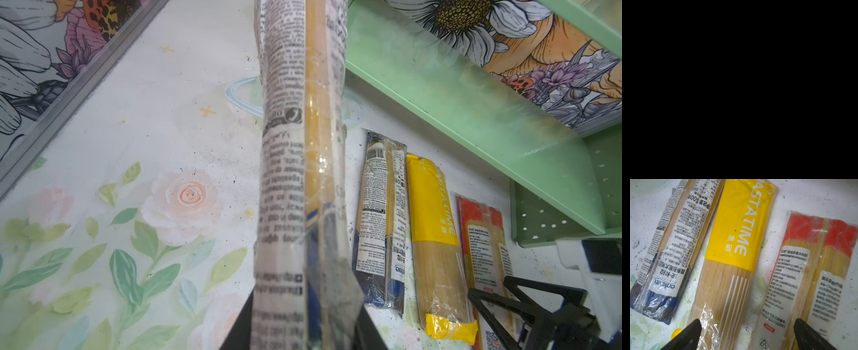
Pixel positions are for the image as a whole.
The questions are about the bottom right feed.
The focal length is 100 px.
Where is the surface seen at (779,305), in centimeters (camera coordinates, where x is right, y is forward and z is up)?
(4.1, 10.7, -4.5)

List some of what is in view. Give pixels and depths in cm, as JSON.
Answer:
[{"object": "yellow bag", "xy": [739, 238], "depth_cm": 13.1}, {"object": "red-ended bag", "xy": [813, 268], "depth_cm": 10.6}]

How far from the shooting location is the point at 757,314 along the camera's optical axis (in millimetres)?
137

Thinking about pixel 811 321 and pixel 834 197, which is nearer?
pixel 811 321

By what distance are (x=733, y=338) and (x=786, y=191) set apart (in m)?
0.226

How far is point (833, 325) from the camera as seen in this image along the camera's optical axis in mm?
96

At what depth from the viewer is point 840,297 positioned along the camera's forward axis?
10.1 cm

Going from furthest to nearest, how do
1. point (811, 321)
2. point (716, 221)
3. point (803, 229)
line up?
point (716, 221), point (803, 229), point (811, 321)

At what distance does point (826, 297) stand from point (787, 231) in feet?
0.287

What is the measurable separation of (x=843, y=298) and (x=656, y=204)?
370 mm

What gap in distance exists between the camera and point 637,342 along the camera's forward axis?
16.4 centimetres

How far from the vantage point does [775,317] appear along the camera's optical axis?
0.344 feet

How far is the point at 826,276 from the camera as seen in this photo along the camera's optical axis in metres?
0.102

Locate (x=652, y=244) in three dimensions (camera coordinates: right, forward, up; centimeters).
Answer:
(-14.2, 15.8, 2.9)

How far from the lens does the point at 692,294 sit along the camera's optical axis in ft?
0.531

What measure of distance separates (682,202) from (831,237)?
213 millimetres

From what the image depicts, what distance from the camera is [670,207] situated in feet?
0.540

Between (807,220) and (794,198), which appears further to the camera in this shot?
(794,198)
